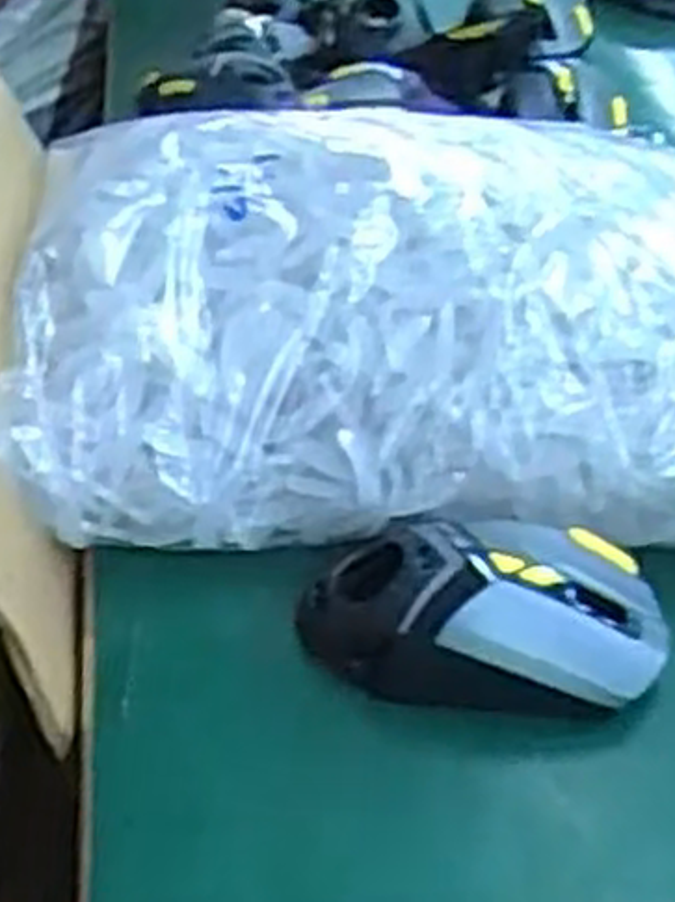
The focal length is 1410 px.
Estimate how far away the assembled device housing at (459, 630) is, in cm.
47.1
